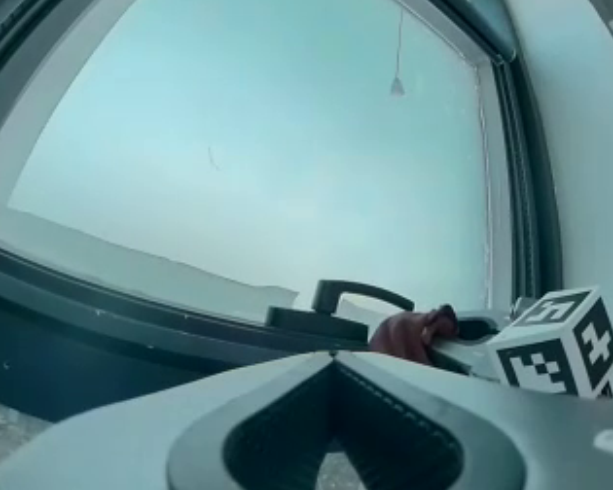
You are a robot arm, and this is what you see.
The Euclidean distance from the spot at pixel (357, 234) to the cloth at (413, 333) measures 156 millimetres.
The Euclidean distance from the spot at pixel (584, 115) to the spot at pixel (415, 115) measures 417 millimetres.
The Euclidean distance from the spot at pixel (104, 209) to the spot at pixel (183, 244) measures 86 millimetres.
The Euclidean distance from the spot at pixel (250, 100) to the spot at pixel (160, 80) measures 110 millimetres.
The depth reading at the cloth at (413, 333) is 276 millimetres.
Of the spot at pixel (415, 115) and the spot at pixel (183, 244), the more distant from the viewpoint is the spot at pixel (415, 115).
